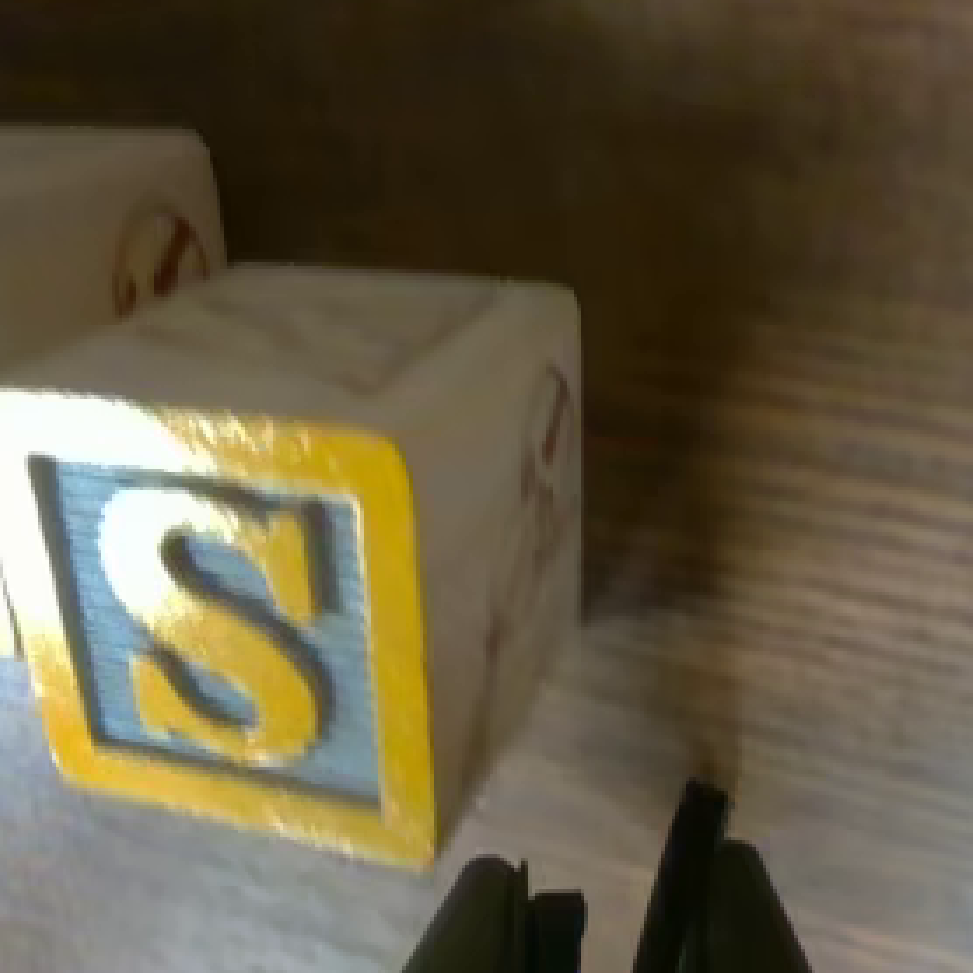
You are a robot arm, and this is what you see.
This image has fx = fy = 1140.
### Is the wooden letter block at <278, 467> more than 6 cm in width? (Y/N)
N

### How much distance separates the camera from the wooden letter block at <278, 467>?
Approx. 6.0 cm

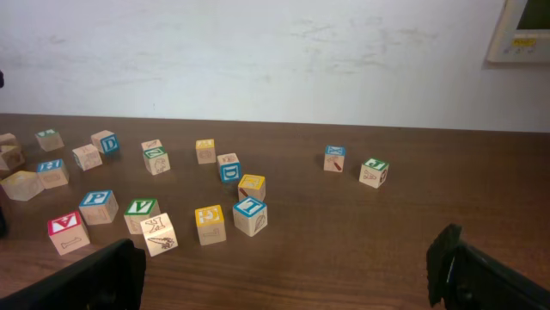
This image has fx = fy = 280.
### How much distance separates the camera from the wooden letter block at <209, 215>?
Approx. 32.8 cm

